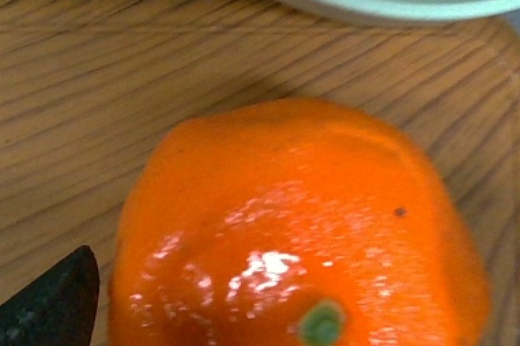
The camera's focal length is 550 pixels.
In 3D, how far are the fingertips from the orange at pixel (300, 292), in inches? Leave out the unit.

0.9

